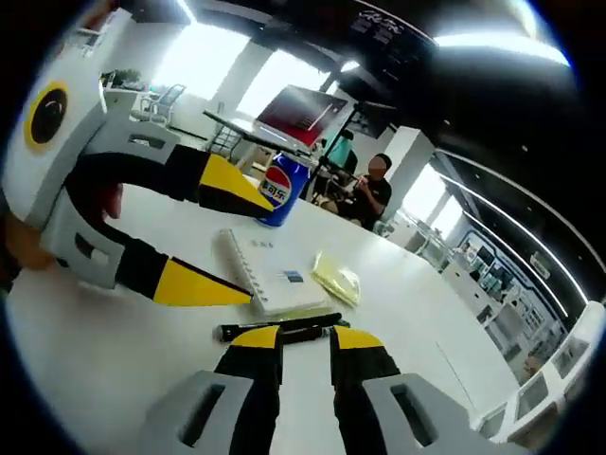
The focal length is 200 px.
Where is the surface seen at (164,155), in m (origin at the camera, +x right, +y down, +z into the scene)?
(-0.076, -0.042, 0.081)

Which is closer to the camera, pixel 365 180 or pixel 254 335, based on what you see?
pixel 254 335

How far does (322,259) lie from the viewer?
0.293m

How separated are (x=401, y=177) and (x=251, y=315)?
420.7 centimetres

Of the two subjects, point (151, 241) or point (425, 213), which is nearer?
point (151, 241)

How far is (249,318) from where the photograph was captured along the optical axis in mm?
160

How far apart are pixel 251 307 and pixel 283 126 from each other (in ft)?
2.187

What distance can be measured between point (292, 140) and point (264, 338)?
0.649 metres

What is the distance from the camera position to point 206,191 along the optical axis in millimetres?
96

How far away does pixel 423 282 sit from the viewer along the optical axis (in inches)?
21.21

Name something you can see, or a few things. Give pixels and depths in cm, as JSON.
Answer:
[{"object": "red screen", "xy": [303, 114], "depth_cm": 62.0}, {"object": "person", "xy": [374, 190], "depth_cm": 193.7}, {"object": "white desk", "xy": [417, 332], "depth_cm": 27.4}, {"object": "white notebook", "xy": [265, 270], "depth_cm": 19.2}, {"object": "blue cola can", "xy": [279, 190], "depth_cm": 28.1}]

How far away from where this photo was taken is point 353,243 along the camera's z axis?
48.2 cm

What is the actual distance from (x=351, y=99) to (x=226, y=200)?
4.635m

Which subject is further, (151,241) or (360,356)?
(151,241)

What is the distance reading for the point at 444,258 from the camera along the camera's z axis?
85.47 inches

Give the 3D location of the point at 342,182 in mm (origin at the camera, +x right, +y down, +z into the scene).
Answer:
(413, -601, 2222)

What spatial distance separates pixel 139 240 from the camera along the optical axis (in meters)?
0.068

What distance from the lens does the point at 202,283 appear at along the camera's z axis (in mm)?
79
